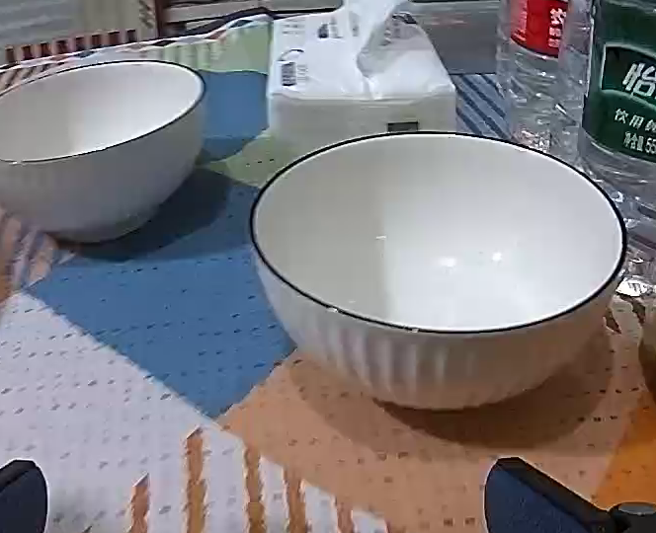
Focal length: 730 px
depth excess of the spot at pixel 333,117 over the spot at pixel 540,269 ... 4.5 inches.
depth to the spot at pixel 14,120 ... 14.0 inches.
farther from lens, the spot at pixel 89,139 or the spot at pixel 261,249 ... The spot at pixel 89,139.
